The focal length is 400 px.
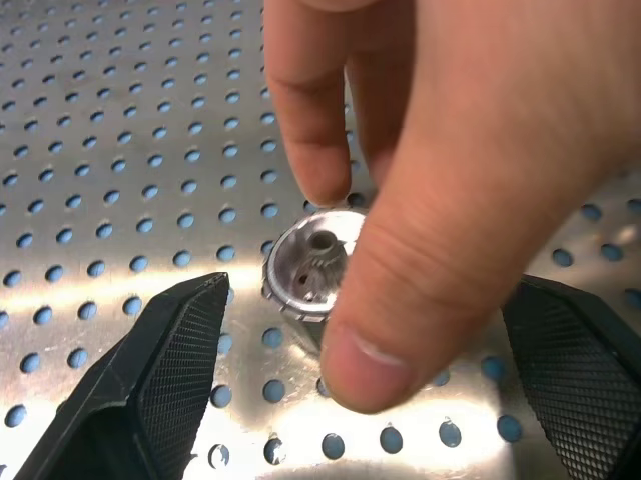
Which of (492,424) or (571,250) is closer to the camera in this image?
(492,424)

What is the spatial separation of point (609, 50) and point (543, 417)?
70mm

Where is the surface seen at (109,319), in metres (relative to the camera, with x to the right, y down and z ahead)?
(-0.072, 0.029, 0.138)

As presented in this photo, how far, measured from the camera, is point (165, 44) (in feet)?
0.73

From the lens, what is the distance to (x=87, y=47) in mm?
229

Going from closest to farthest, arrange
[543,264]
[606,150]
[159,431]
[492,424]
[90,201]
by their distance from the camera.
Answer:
1. [606,150]
2. [159,431]
3. [492,424]
4. [543,264]
5. [90,201]

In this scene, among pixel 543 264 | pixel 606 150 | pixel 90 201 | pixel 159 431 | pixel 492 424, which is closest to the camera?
pixel 606 150

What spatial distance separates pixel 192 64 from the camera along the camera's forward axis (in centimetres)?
21.0

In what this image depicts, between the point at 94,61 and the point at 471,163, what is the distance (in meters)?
0.24

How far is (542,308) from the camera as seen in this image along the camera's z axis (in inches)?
3.18

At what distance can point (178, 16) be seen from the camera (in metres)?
0.23

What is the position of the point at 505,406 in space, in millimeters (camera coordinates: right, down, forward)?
(54, 47, 109)

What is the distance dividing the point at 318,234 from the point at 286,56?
0.158 feet

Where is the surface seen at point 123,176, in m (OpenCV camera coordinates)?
(-0.083, -0.027, 0.173)

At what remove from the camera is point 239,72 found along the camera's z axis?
0.20m

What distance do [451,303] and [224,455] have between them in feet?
0.30

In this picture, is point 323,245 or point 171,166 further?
point 171,166

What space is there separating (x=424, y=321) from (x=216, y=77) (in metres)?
0.19

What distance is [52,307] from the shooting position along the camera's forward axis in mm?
142

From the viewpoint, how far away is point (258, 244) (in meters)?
0.15

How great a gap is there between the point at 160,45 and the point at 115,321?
162 mm

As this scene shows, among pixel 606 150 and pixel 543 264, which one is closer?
pixel 606 150

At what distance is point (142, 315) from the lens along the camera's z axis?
74 millimetres
